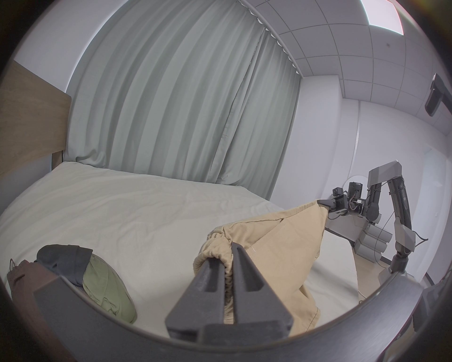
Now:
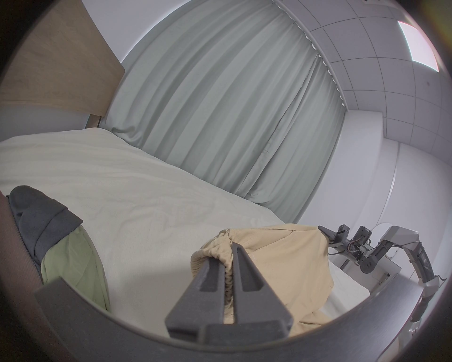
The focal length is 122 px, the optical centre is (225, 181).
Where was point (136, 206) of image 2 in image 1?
[122, 224]
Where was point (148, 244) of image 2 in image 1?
[139, 248]
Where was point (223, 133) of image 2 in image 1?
[179, 130]
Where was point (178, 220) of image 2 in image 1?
[156, 224]
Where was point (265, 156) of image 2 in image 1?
[225, 140]
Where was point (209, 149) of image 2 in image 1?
[170, 148]
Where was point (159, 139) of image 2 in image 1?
[121, 153]
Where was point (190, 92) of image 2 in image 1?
[138, 100]
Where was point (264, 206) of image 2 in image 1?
[237, 185]
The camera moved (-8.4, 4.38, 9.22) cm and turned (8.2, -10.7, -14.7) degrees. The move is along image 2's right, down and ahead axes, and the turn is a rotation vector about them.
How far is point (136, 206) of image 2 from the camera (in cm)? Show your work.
Same point in image 1: (122, 224)
Lens distortion: too large to triangulate
Depth: about 27.6 cm
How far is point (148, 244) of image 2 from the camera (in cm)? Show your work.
Same point in image 1: (139, 248)
Lens distortion: too large to triangulate
Depth: about 20.3 cm
